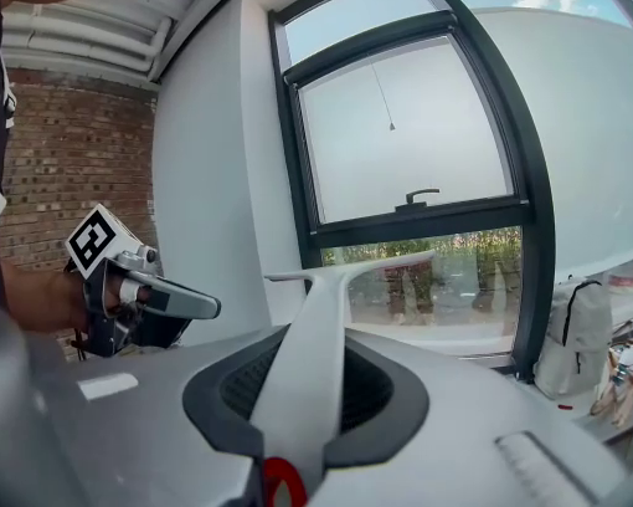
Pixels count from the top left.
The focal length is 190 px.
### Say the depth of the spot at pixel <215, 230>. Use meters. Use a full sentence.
In camera coordinates, the spot at pixel <215, 230> has a depth of 0.707 m.

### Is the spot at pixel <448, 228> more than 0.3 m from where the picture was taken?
Yes.

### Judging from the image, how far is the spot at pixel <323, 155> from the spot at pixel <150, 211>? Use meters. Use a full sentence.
The distance from the spot at pixel <323, 155> to the spot at pixel <150, 211> is 1.317 m.

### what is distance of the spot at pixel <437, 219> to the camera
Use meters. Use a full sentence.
The spot at pixel <437, 219> is at a depth of 0.597 m.

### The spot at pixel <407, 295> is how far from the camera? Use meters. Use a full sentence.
From the look of it, the spot at pixel <407, 295> is 0.802 m from the camera.

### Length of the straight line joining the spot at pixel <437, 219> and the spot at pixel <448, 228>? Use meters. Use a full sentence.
The spot at pixel <437, 219> and the spot at pixel <448, 228> sit about 0.051 m from each other.

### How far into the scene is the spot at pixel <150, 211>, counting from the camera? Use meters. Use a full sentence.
Looking through the camera, the spot at pixel <150, 211> is about 1.103 m away.

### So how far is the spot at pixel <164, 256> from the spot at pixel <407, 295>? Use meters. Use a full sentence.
A straight line from the spot at pixel <164, 256> to the spot at pixel <407, 295> would be 1.469 m long.

